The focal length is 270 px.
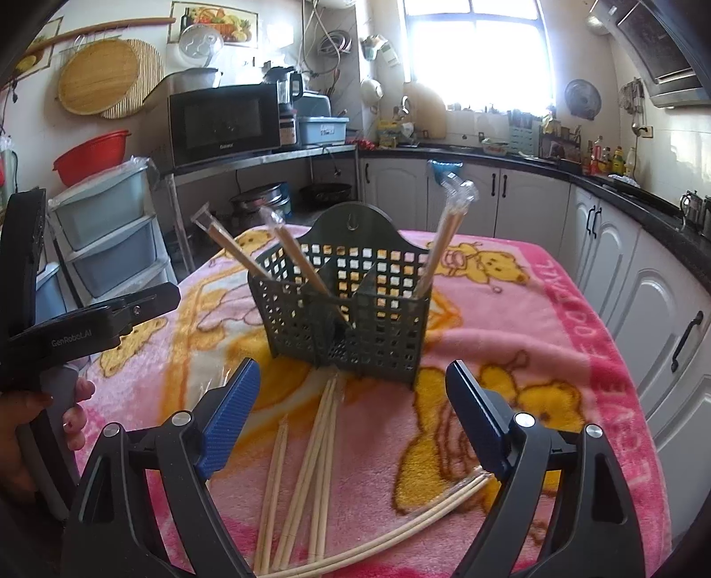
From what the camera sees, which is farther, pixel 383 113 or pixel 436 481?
pixel 383 113

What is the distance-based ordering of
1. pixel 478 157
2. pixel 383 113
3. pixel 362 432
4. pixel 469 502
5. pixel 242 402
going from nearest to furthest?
pixel 242 402 < pixel 469 502 < pixel 362 432 < pixel 478 157 < pixel 383 113

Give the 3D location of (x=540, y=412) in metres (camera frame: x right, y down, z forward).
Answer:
(0.190, 0.121, 0.209)

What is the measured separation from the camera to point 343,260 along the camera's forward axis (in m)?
0.303

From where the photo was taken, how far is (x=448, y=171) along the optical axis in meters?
1.260

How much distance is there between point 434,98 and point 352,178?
0.929 meters

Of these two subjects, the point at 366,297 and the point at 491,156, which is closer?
the point at 366,297

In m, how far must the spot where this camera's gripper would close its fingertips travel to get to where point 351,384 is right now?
0.155

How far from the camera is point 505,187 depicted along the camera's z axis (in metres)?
1.211

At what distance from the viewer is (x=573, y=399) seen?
0.685 ft

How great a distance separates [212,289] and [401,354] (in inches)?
15.14

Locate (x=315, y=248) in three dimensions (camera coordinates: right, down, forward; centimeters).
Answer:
(-4.3, -5.1, 31.1)

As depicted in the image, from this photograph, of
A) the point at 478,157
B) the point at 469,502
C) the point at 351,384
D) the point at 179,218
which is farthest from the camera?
the point at 478,157

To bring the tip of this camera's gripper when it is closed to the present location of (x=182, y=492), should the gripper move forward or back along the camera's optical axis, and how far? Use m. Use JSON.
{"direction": "back", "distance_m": 0.088}

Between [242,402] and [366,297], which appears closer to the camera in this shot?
[242,402]

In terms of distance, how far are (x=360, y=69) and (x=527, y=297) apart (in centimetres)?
191.3

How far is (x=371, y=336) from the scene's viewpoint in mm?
249

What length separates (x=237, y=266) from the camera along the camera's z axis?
1.817 ft

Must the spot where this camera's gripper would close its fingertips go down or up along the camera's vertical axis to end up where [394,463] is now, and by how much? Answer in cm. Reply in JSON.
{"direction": "down", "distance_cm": 10.6}

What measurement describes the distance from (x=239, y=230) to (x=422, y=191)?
1.017m

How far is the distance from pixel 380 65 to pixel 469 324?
2188 mm

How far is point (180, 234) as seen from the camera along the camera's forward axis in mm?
717

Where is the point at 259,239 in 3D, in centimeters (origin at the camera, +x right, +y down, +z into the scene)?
(-24.1, -13.6, 66.7)

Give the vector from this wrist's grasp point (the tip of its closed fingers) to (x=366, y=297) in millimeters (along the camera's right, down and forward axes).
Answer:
(10, -32, 98)

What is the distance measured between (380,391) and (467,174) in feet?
4.566

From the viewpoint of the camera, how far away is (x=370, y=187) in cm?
161.4

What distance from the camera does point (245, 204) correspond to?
996 millimetres
